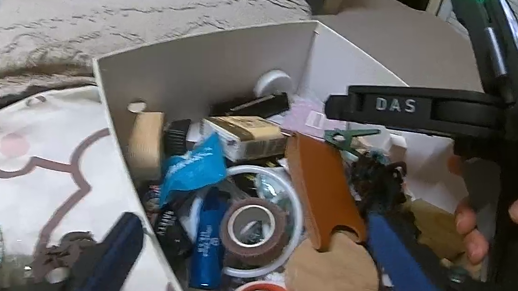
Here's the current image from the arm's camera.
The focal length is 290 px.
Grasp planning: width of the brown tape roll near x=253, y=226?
About 4.3cm
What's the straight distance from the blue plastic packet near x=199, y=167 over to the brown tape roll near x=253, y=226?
About 6.3cm
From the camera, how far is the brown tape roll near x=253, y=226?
About 17.5cm
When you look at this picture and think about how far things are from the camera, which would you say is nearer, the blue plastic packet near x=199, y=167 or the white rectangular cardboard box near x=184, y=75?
The blue plastic packet
